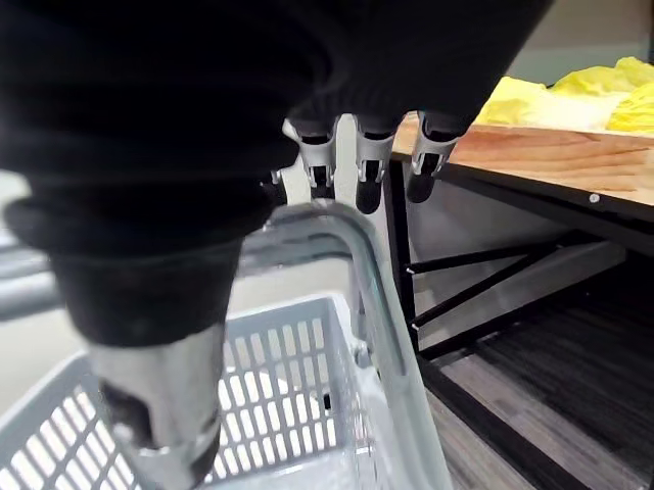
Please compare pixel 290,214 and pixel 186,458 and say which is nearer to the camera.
It looks like pixel 186,458 is nearer.

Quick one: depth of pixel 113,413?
Its depth is about 3.1 inches.

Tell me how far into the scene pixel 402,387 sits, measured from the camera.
The camera is 4.7 inches from pixel 402,387.

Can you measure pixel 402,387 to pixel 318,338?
The distance is about 8.3 inches.

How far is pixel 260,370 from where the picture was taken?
Roughly 12.9 inches from the viewpoint.

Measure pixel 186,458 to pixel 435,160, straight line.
6.6 inches or so.

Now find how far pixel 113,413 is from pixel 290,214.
I get 3.2 inches.

